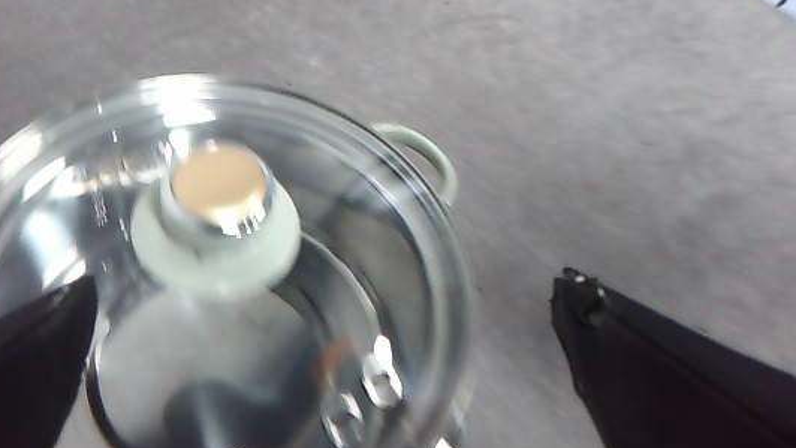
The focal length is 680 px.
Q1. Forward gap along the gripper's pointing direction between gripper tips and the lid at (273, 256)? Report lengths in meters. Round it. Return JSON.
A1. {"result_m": 0.14}

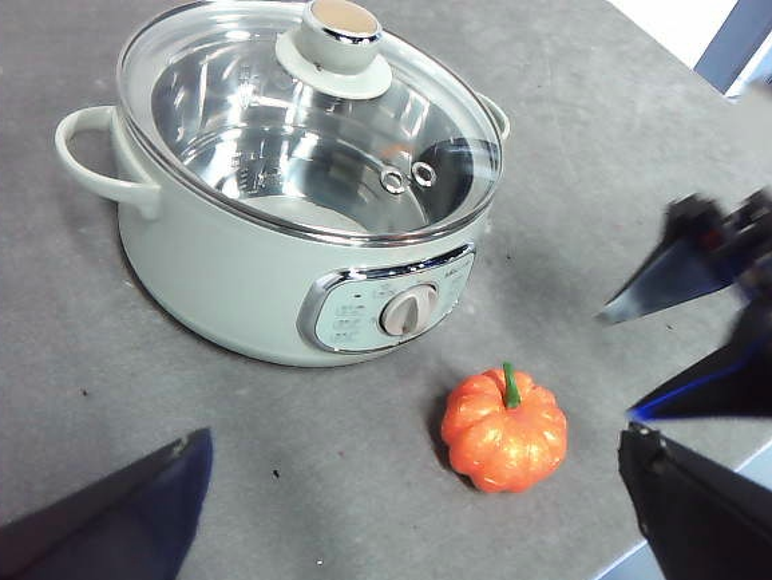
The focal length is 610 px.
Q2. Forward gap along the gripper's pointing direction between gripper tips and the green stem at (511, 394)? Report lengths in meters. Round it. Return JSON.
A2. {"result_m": 0.24}

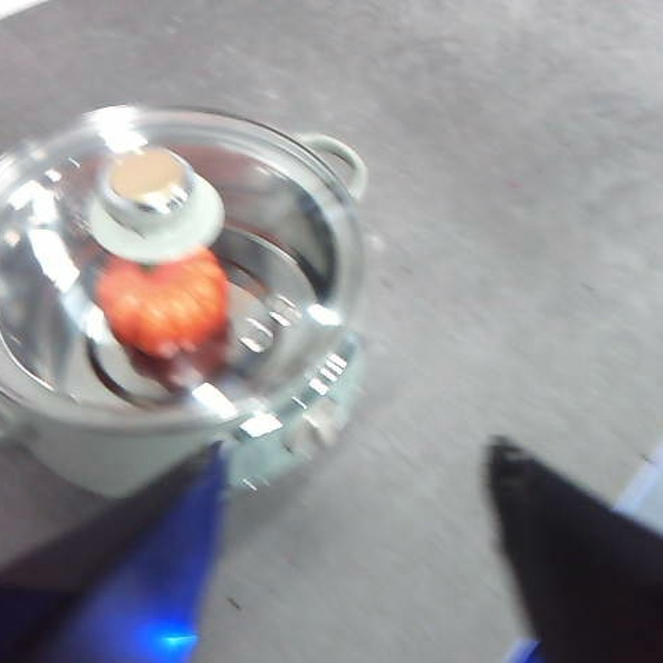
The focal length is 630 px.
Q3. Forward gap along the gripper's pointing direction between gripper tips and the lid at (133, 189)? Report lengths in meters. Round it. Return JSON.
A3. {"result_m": 0.22}

